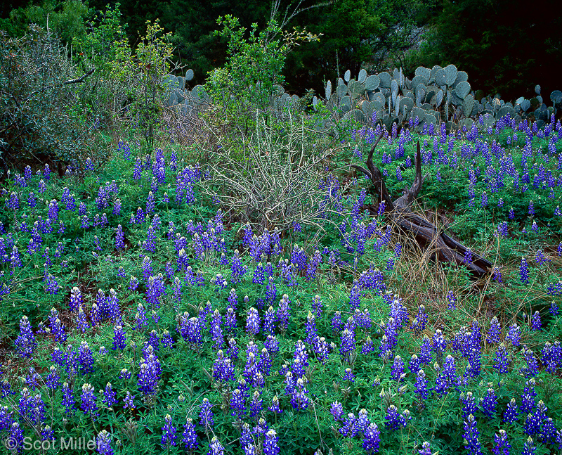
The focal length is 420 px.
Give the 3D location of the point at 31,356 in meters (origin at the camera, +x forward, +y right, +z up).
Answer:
(2.72, -1.61, -0.83)

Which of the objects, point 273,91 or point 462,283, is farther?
point 273,91

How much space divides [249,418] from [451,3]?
12628 millimetres

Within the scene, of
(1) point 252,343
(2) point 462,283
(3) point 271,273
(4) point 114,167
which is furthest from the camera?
(4) point 114,167

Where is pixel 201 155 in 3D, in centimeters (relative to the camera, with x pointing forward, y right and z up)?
(597, -112, 103)

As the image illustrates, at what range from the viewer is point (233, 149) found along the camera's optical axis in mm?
5387

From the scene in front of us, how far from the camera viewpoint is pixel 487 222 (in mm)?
5336

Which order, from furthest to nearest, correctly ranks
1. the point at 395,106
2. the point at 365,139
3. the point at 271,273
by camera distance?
the point at 395,106, the point at 365,139, the point at 271,273

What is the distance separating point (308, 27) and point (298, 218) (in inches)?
462

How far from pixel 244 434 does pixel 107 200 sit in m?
3.23

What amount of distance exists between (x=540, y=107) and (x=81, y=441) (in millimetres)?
10852

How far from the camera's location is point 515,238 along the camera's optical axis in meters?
5.15

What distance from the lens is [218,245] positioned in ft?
12.2

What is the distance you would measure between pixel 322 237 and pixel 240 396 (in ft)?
8.37

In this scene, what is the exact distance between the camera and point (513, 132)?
27.3 ft

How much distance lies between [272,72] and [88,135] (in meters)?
2.55

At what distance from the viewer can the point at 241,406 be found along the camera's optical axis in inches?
83.7

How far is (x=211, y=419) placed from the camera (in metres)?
2.15

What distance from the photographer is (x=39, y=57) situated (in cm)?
555

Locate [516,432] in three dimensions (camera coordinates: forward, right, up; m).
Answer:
(2.29, 1.28, -1.12)

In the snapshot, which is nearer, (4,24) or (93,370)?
(93,370)

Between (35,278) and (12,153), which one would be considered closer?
(35,278)

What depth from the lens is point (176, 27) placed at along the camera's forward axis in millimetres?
14984
